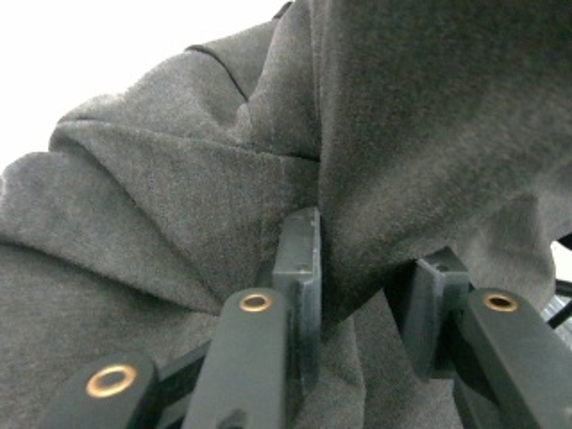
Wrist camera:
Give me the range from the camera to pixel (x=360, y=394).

approx. 119 millimeters

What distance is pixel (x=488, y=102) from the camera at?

approx. 68 millimeters

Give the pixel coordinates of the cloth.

(x=211, y=179)

